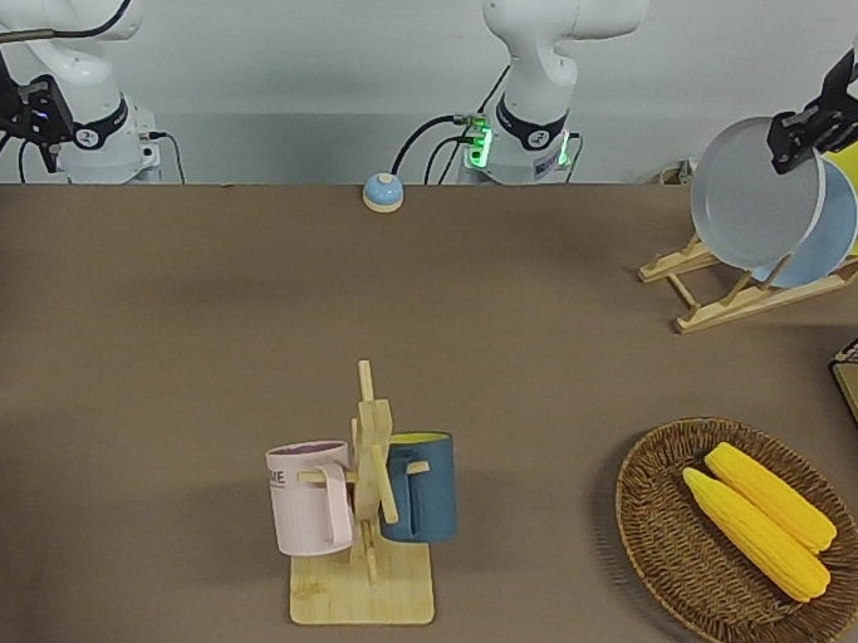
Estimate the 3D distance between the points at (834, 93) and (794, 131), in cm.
5.1
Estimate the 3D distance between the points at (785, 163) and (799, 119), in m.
0.09
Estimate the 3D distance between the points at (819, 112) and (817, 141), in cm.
4.7
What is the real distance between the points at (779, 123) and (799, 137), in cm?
5.0
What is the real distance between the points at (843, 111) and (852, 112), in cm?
0.8
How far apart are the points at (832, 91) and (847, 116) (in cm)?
3.1
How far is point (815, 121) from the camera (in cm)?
82.8
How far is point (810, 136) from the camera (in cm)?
85.6
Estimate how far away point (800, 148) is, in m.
0.88
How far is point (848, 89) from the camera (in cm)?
73.4
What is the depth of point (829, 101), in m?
0.81
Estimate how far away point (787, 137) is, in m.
0.84
